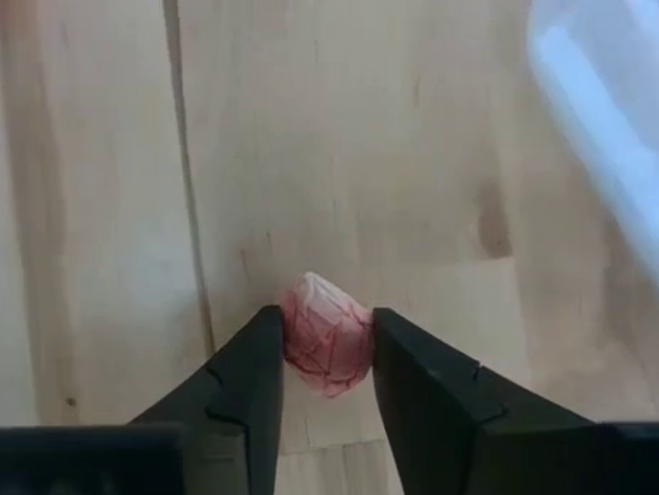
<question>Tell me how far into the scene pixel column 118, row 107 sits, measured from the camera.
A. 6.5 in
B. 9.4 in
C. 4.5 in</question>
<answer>C</answer>
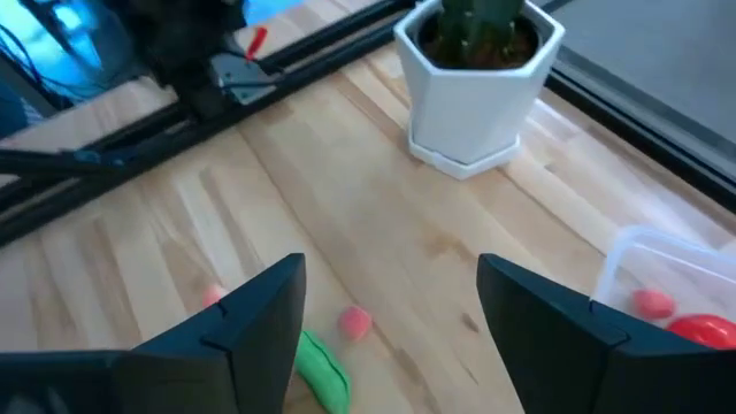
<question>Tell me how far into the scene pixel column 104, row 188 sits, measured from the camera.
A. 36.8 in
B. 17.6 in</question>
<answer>B</answer>
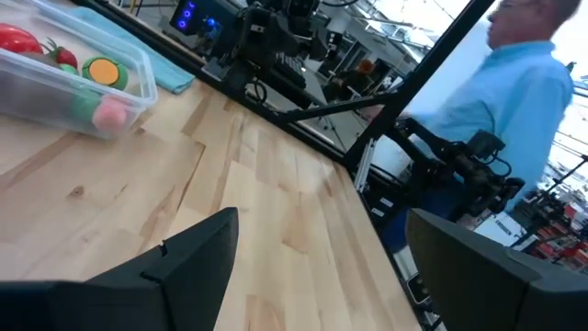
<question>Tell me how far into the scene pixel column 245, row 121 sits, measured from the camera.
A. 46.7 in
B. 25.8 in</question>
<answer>B</answer>
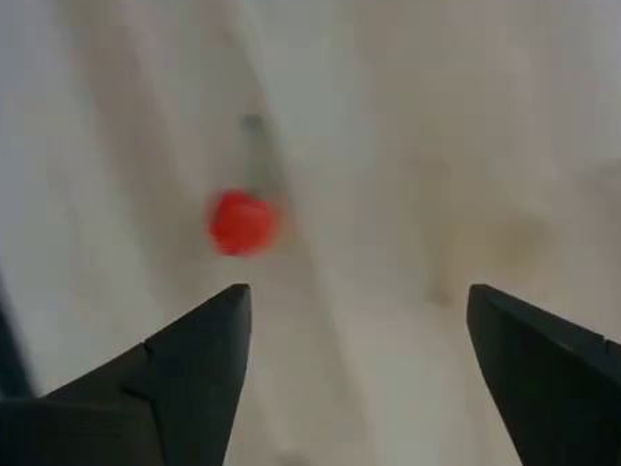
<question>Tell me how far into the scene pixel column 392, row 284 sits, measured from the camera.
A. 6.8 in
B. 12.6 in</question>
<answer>A</answer>
